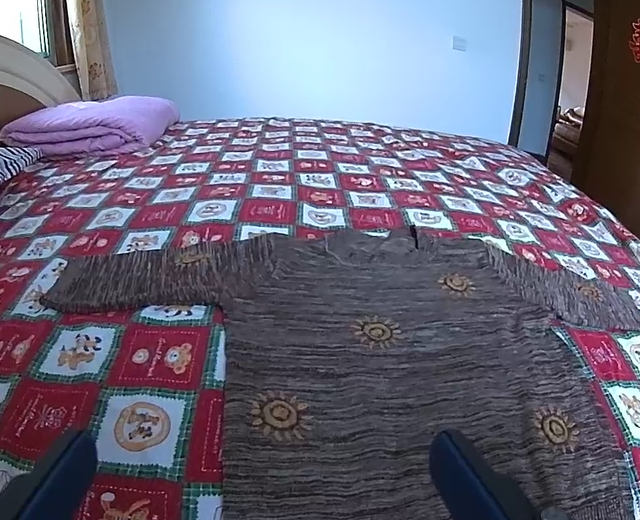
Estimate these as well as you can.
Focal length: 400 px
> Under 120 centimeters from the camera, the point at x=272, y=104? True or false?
false
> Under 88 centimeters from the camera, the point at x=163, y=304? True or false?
true
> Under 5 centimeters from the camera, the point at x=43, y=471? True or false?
false
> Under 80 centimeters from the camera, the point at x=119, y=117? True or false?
false
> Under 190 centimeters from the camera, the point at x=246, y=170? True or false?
true
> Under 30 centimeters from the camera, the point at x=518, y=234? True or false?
false
